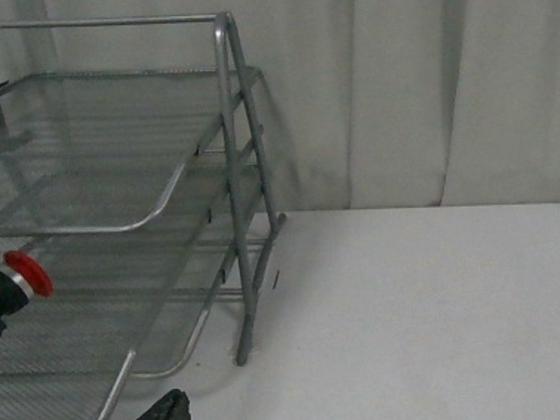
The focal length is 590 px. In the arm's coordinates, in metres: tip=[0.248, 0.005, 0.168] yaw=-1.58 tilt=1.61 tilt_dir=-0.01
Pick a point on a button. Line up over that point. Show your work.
Button: at (27, 276)
Where the gripper would land: below the image
Gap right in the image ≈ -0.222 m
Gap up in the image ≈ 0.242 m
Image right, in the arm's axes = (cos(yaw), sin(yaw)) = (cos(-1.58), sin(-1.58)) = (-0.009, -1.000)
Image up, in the arm's axes = (-sin(yaw), cos(yaw)) = (1.000, -0.009)
Move = gap right × image right + gap up × image up = -0.222 × (-0.009, -1.000) + 0.242 × (1.000, -0.009) = (0.244, 0.220) m
Target = tip + move = (0.248, 0.005) + (0.244, 0.220) = (0.492, 0.225) m
Distance to move = √(0.244² + 0.220²) = 0.329 m
Lined up before moving (within 0.02 m)? 0.329 ≥ 0.02, so no
